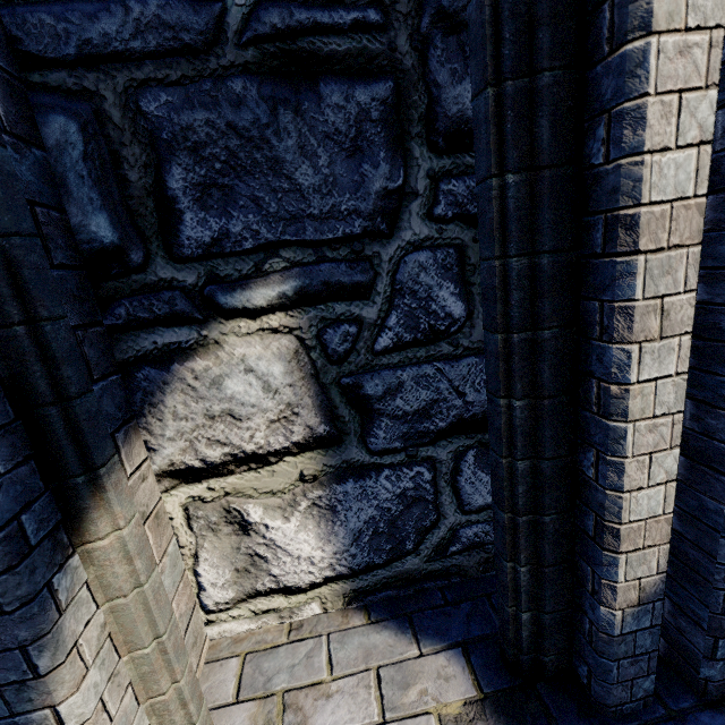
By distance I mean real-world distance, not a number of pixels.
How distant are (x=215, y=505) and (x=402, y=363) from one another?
3.19 ft

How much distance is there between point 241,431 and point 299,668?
1020 mm

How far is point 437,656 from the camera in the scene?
4.83 ft

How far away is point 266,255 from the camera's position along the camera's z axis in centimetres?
129

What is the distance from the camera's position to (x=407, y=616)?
165 cm

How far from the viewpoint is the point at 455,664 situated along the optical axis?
1434 mm

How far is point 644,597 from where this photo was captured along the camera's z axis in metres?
1.09

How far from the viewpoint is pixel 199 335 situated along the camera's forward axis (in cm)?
133

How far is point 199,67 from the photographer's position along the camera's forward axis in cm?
113

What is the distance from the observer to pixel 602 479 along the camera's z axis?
1008 millimetres

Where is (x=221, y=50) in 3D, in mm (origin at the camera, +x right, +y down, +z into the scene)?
(-438, -969, 1125)

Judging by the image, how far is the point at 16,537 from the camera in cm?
80

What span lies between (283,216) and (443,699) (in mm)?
1835

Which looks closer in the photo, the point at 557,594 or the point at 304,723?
the point at 557,594

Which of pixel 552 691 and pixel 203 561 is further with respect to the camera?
pixel 203 561

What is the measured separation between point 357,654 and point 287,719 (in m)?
0.33

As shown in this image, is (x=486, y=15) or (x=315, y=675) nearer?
(x=486, y=15)

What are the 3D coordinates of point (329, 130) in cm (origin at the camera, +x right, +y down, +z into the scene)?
(-11, -78, 122)

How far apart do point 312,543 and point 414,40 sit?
195cm

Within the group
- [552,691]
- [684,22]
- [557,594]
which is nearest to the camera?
[684,22]

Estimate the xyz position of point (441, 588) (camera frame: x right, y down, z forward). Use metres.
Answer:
(0.38, 1.10, 1.76)

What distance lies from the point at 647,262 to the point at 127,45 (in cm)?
156

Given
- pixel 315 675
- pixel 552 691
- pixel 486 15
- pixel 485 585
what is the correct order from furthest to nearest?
1. pixel 485 585
2. pixel 315 675
3. pixel 552 691
4. pixel 486 15
